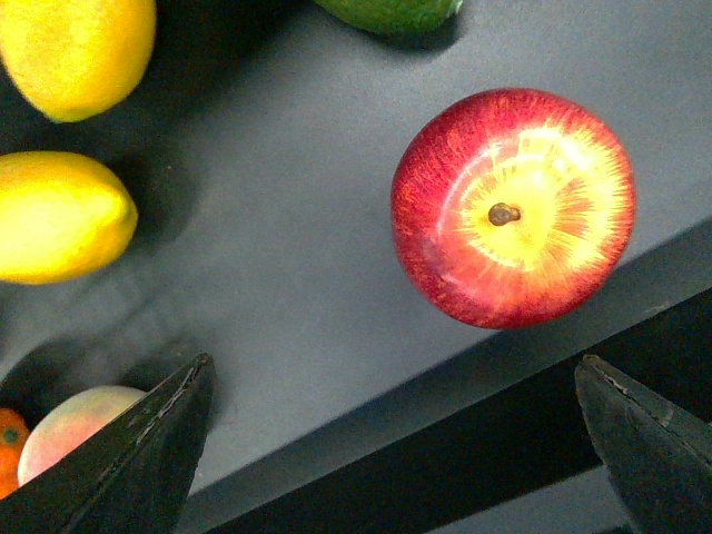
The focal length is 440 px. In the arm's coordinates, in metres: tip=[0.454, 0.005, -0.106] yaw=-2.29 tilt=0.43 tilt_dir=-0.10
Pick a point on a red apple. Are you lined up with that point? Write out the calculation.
Red apple: pixel (512, 205)
Going straight down, the gripper lands at: (436, 274)
Error right in the picture: about 0.026 m
Error up in the picture: about 0.037 m
Picture right, in the arm's axes = (cos(yaw), sin(yaw)) = (cos(-2.29), sin(-2.29)) = (-0.659, -0.752)
Picture up, in the arm's axes = (-sin(yaw), cos(yaw)) = (0.752, -0.659)
Move = error right * picture right + error up * picture up = 0.026 * (-0.659, -0.752) + 0.037 * (0.752, -0.659) = (0.011, -0.044) m
Target = tip + move = (0.454, 0.005) + (0.011, -0.044) = (0.465, -0.039) m
Length of the move = sqrt(0.011^2 + (-0.044)^2) = 0.045 m
Lined up (within 0.02 m)? 0.045 >= 0.02, so no
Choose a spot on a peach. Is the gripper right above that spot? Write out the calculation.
Peach: pixel (67, 427)
Going straight down, the gripper lands at: (436, 274)
Error right in the picture: about -0.185 m
Error up in the picture: about -0.085 m
Picture right, in the arm's axes = (cos(yaw), sin(yaw)) = (cos(-2.29), sin(-2.29)) = (-0.659, -0.752)
Picture up, in the arm's axes = (-sin(yaw), cos(yaw)) = (0.752, -0.659)
Move = error right * picture right + error up * picture up = -0.185 * (-0.659, -0.752) + (-0.085) * (0.752, -0.659) = (0.058, 0.195) m
Target = tip + move = (0.454, 0.005) + (0.058, 0.195) = (0.512, 0.200) m
Length of the move = sqrt(0.058^2 + 0.195^2) = 0.203 m
Lined up (within 0.02 m)? 0.203 >= 0.02, so no
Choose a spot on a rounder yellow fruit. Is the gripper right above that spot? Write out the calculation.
Rounder yellow fruit: pixel (72, 50)
Going straight down, the gripper lands at: (436, 274)
Error right in the picture: about -0.142 m
Error up in the picture: about 0.094 m
Picture right, in the arm's axes = (cos(yaw), sin(yaw)) = (cos(-2.29), sin(-2.29)) = (-0.659, -0.752)
Picture up, in the arm's axes = (-sin(yaw), cos(yaw)) = (0.752, -0.659)
Move = error right * picture right + error up * picture up = -0.142 * (-0.659, -0.752) + 0.094 * (0.752, -0.659) = (0.164, 0.045) m
Target = tip + move = (0.454, 0.005) + (0.164, 0.045) = (0.618, 0.050) m
Length of the move = sqrt(0.164^2 + 0.045^2) = 0.170 m
Lined up (within 0.02 m)? 0.170 >= 0.02, so no
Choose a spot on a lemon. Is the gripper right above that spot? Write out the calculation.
Lemon: pixel (59, 217)
Going straight down, the gripper lands at: (436, 274)
Error right in the picture: about -0.163 m
Error up in the picture: about 0.027 m
Picture right, in the arm's axes = (cos(yaw), sin(yaw)) = (cos(-2.29), sin(-2.29)) = (-0.659, -0.752)
Picture up, in the arm's axes = (-sin(yaw), cos(yaw)) = (0.752, -0.659)
Move = error right * picture right + error up * picture up = -0.163 * (-0.659, -0.752) + 0.027 * (0.752, -0.659) = (0.128, 0.105) m
Target = tip + move = (0.454, 0.005) + (0.128, 0.105) = (0.582, 0.110) m
Length of the move = sqrt(0.128^2 + 0.105^2) = 0.166 m
Lined up (within 0.02 m)? 0.166 >= 0.02, so no
